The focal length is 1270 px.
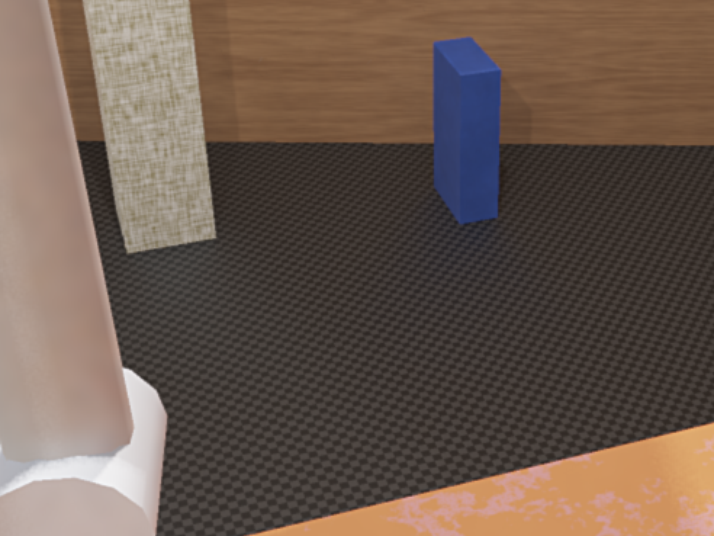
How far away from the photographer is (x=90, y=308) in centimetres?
57.0

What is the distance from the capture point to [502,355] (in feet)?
8.20

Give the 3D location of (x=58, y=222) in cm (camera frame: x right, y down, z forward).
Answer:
(-12.3, -1.9, 53.8)

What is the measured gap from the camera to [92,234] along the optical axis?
567mm

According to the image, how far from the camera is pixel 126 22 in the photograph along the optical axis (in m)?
2.58

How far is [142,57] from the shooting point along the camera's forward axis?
8.629 ft

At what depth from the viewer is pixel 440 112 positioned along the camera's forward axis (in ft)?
9.52

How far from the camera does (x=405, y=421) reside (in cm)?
234.3

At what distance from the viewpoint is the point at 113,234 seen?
2.94 m

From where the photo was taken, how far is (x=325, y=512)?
2.16 m
